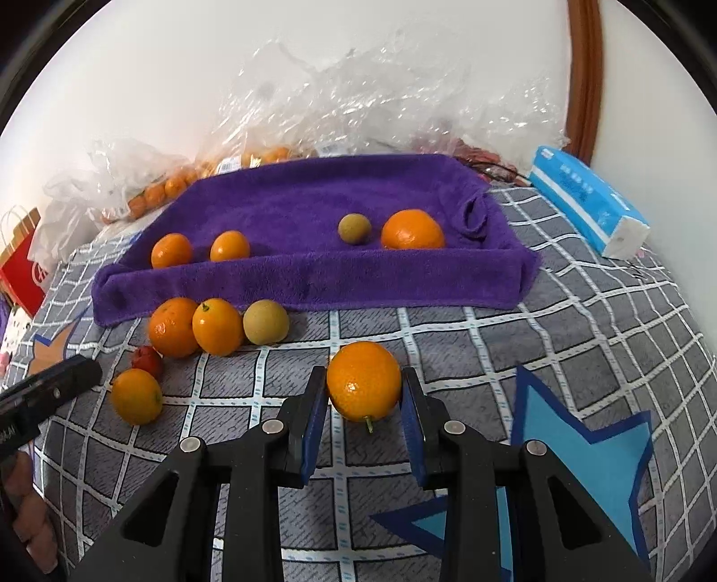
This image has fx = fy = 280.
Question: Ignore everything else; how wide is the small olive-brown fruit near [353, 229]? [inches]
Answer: I'd put it at 1.0 in.

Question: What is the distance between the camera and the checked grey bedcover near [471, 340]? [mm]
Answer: That's 154 mm.

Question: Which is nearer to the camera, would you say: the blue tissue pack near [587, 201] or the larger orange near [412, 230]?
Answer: The larger orange.

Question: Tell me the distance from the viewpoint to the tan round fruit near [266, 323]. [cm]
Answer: I'd say 14.6 cm.

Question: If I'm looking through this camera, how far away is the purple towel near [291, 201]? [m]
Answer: Its depth is about 0.282 m.

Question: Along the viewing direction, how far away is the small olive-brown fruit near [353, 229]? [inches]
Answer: That's 8.2 in.

